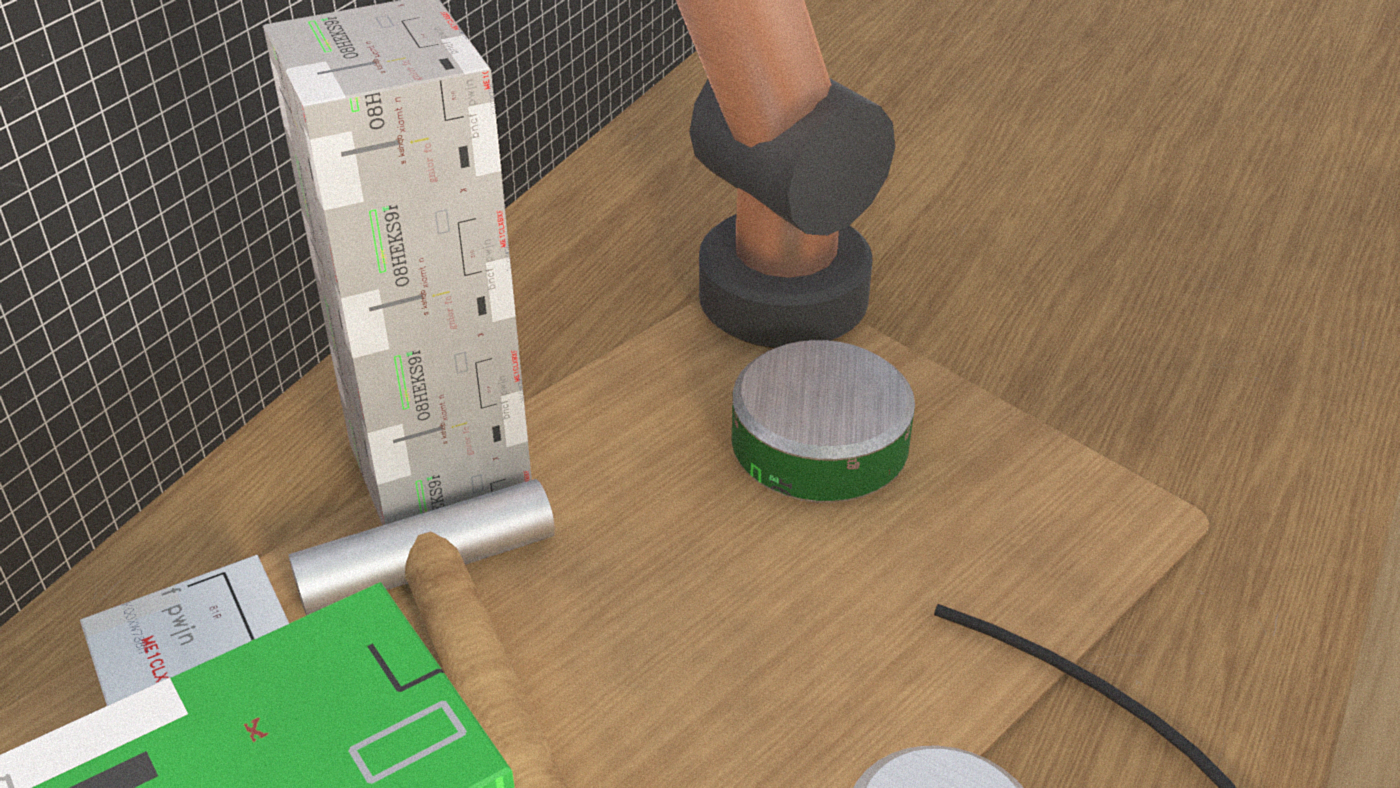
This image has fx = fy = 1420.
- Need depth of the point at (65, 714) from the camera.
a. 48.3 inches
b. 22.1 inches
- b. 22.1 inches
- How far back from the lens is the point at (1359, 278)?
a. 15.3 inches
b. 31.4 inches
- b. 31.4 inches
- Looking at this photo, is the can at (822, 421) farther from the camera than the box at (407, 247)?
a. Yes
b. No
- a. Yes
